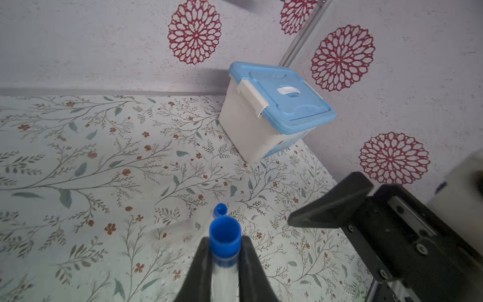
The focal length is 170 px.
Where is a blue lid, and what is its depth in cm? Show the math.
Position in the image: (297, 111)
Edge pixels: (248, 63), (312, 127)
Apparent size = sqrt((312 - 248)^2 + (127 - 63)^2) = 91 px
True size: about 24.5 cm
Distance from the camera = focal length * true size / apparent size = 170 * 24.5 / 91 = 45.8 cm
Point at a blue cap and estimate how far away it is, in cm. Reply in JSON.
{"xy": [225, 229], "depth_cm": 8.5}
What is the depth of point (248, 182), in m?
0.476
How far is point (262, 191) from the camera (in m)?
0.477
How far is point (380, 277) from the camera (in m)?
0.151
